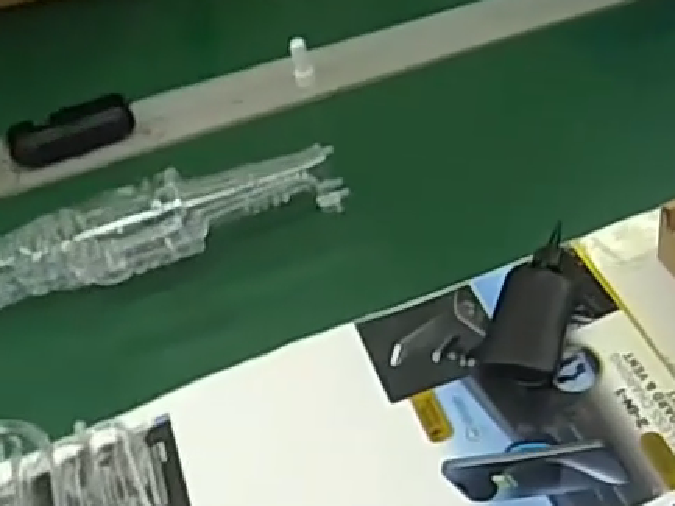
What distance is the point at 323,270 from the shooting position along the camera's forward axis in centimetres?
80.0

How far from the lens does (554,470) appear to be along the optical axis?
55.3 cm

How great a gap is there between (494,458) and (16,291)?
39.8 cm

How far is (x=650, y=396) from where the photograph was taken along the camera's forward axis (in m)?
0.574

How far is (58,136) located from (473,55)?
42.0cm

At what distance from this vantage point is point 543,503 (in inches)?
21.21

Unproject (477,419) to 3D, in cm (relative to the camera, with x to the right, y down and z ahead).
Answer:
(9.7, 11.3, 59.0)

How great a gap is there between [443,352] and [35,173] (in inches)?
18.09

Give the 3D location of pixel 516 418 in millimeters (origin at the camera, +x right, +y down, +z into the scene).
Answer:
(123, 112, 585)

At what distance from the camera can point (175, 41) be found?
1218 mm

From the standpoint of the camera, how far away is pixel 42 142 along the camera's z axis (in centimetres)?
88.3

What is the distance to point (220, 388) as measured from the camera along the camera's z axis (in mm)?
644

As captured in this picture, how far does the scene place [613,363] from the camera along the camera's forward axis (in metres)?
0.599

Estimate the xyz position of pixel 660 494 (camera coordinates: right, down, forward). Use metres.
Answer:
(0.201, 0.151, 0.523)

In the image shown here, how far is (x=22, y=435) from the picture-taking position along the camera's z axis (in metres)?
0.606

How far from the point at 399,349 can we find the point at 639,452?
0.185m
